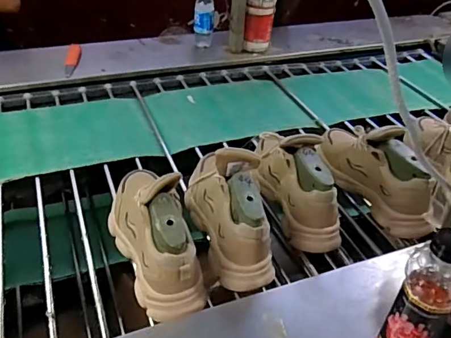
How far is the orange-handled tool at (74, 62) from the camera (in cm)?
135.5
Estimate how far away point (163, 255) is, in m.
0.694
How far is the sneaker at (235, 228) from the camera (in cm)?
80.0
